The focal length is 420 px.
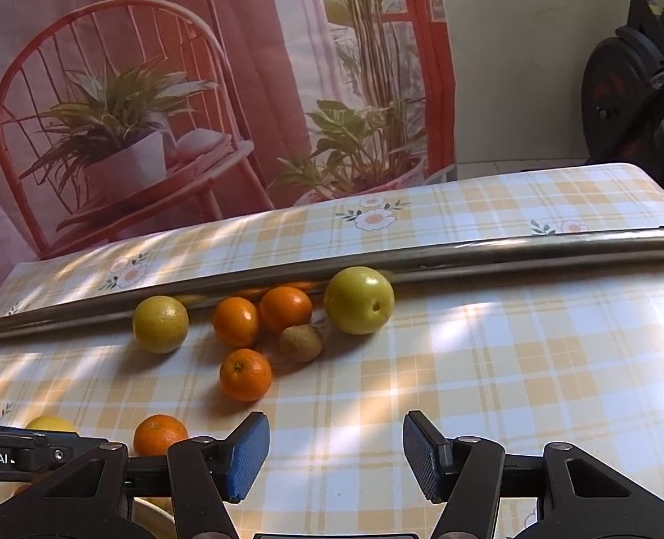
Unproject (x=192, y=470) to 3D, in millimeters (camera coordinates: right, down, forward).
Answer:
(-29, 41, 77)

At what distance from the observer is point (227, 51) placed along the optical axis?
0.63 meters

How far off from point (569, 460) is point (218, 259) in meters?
0.38

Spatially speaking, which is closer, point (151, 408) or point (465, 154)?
point (151, 408)

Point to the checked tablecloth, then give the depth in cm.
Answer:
(552, 379), 23.6 cm

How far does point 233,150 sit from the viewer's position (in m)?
0.73

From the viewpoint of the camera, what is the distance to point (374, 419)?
246 mm

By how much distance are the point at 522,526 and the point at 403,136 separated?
2.776 feet

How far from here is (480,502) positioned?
0.06 m

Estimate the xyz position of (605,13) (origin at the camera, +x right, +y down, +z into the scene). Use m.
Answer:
(0.848, -0.854, 0.936)

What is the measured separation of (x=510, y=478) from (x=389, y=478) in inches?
5.97

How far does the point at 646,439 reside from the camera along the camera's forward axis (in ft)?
0.61

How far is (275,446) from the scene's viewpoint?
9.70 inches

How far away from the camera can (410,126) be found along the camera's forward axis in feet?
2.93

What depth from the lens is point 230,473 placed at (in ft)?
0.29

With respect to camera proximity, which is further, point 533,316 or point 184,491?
point 533,316

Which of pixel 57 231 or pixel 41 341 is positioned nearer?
pixel 41 341

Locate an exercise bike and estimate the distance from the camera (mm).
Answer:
(647, 98), 711 mm

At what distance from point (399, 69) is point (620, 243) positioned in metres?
0.66
